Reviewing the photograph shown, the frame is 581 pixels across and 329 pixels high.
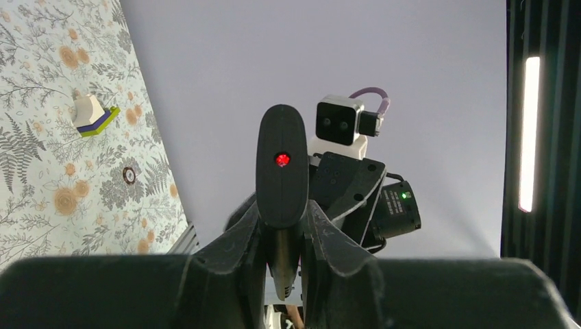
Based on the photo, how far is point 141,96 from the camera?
2.476 ft

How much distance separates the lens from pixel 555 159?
2014 millimetres

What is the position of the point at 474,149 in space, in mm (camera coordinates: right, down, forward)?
(513, -50, 822)

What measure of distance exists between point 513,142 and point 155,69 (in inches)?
101.75

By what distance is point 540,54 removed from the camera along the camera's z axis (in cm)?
198.6

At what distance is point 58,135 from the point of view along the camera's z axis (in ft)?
1.575

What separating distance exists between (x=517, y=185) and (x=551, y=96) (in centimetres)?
77.4

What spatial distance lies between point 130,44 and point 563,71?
2.422 m

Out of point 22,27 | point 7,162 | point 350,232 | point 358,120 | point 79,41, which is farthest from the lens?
point 79,41

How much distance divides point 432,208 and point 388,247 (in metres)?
0.178

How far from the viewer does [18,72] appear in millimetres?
431

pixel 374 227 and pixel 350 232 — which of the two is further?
pixel 374 227

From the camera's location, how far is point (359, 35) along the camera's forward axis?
2.471 feet

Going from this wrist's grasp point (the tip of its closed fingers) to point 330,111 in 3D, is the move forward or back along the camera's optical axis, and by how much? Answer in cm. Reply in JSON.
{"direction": "forward", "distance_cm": 13.8}

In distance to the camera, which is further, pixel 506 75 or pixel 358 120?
pixel 506 75

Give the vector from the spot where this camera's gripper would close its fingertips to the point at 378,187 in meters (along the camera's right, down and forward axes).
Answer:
(0.077, -0.001, 0.107)

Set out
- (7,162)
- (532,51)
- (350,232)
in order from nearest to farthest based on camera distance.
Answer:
(350,232) < (7,162) < (532,51)

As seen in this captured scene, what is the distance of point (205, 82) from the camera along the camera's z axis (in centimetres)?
80.1

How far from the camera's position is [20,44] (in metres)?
0.442

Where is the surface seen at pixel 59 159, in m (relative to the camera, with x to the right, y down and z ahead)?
(-0.379, -0.013, 0.474)

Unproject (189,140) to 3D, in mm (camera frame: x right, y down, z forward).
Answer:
(-295, -79, 845)

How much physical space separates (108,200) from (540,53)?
8.627ft

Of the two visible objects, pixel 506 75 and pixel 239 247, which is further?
pixel 506 75

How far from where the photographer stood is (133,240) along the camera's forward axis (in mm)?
625

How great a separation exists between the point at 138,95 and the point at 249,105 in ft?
0.917

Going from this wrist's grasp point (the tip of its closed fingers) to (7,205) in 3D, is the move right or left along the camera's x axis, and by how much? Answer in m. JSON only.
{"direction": "left", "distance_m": 0.372}

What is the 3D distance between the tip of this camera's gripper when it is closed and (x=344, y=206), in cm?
8.8
